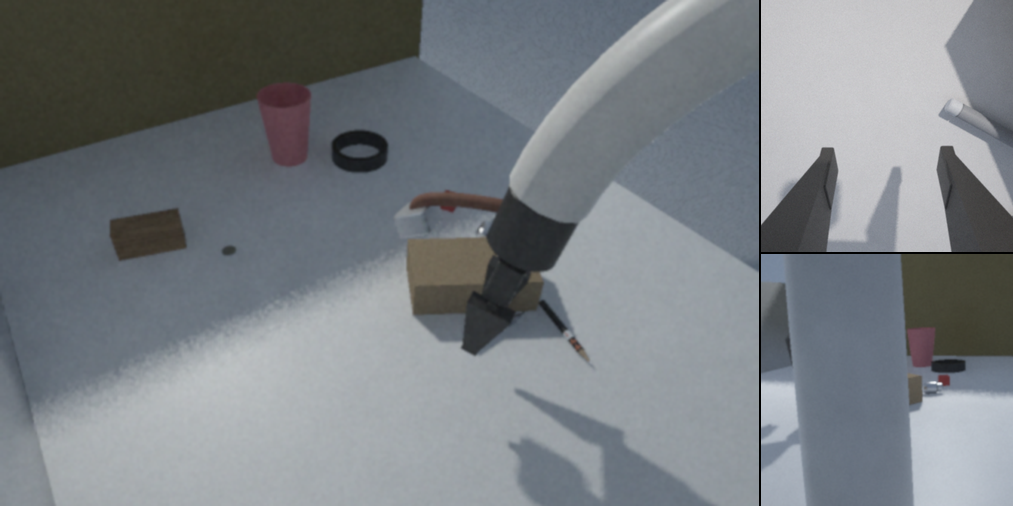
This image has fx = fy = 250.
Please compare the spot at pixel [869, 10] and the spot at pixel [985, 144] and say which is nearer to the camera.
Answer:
the spot at pixel [869, 10]
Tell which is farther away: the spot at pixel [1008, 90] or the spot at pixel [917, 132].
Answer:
the spot at pixel [917, 132]
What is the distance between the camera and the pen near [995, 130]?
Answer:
16.8 cm
